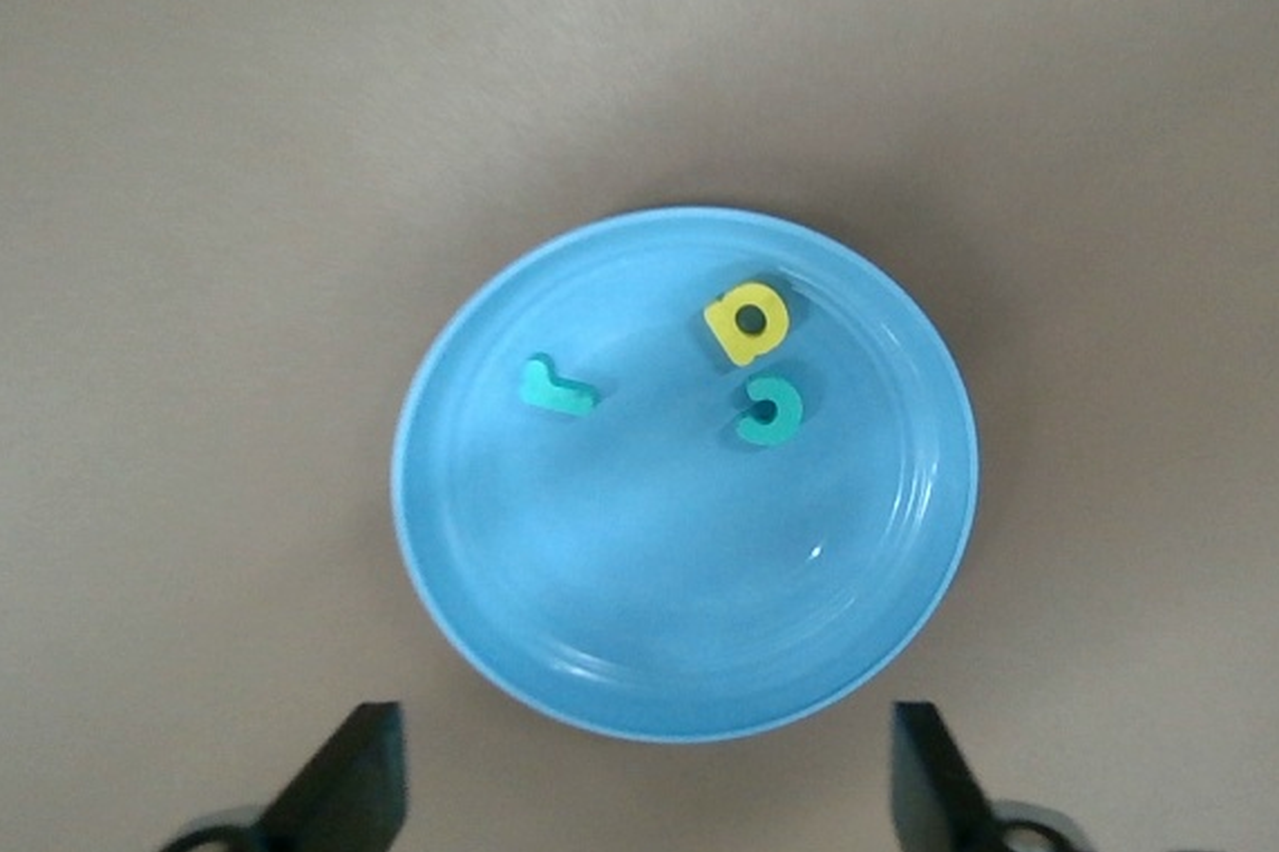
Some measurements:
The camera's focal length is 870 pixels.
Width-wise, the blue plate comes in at 196 mm.
